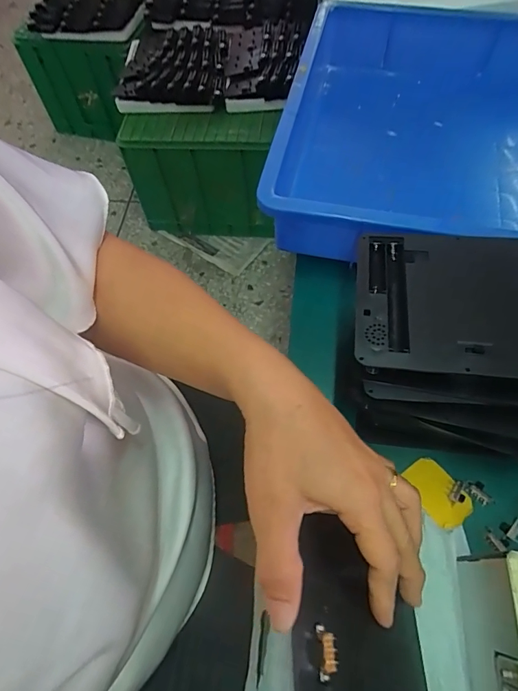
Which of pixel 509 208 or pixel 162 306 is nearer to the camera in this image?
pixel 162 306

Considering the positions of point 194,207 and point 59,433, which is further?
point 194,207

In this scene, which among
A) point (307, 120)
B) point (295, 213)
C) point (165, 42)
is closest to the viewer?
point (295, 213)

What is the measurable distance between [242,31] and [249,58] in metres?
0.124

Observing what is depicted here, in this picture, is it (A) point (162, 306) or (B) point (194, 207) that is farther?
(B) point (194, 207)

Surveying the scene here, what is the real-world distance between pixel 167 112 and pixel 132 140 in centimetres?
12.9

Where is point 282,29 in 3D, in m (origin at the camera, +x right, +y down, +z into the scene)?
(0.073, -0.979, 1.288)

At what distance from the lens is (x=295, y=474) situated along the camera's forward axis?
22.3 centimetres

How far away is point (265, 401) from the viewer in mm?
241

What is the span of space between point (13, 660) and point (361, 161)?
28.20 inches

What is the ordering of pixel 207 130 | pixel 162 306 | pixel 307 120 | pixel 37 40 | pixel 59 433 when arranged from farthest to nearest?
pixel 37 40
pixel 207 130
pixel 307 120
pixel 162 306
pixel 59 433

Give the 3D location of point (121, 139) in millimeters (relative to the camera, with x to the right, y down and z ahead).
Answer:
(-394, -591, 1190)

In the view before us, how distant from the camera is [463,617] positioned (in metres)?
0.276

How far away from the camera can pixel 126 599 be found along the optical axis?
262mm

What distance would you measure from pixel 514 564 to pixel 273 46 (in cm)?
145.3

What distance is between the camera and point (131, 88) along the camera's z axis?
1.217m

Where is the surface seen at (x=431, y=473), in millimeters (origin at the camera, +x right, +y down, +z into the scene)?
(131, 97, 316)

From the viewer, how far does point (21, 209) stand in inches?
9.97

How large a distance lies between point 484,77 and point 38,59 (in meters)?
1.654

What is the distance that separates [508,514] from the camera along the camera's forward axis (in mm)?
299

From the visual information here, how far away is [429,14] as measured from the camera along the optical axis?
48.7 cm

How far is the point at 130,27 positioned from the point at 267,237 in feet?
2.950

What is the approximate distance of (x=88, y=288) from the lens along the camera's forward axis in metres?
0.300
